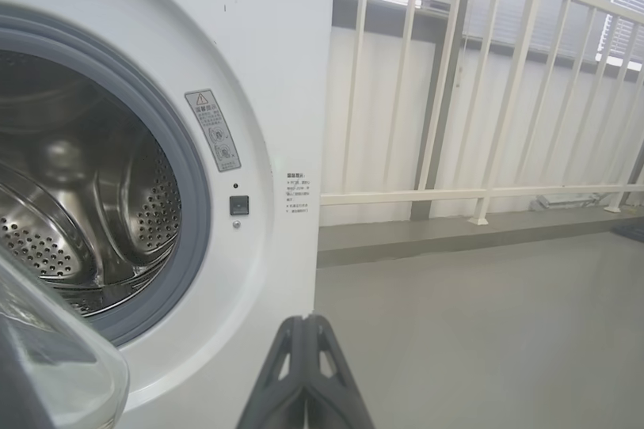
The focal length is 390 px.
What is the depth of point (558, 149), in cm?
169.0
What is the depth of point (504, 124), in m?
1.492
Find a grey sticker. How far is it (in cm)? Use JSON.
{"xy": [214, 130], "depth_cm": 38.9}
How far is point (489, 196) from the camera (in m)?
1.676
